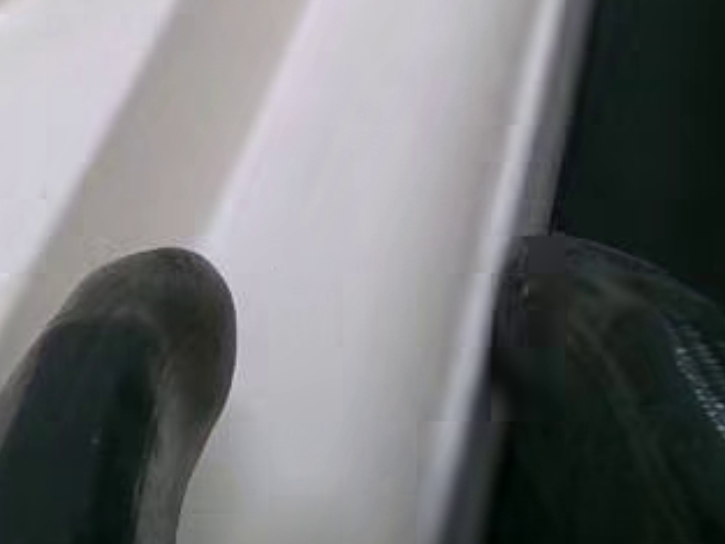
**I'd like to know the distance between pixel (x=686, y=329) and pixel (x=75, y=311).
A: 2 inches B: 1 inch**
A: 2 inches

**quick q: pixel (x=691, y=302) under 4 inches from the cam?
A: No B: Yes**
B: Yes

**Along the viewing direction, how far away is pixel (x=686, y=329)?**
3 inches

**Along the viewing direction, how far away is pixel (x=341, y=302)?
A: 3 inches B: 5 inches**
B: 5 inches

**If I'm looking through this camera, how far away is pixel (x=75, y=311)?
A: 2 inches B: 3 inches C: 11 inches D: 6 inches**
B: 3 inches

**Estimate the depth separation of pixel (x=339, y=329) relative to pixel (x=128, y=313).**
2 inches

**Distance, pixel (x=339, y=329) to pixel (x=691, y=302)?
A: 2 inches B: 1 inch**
A: 2 inches

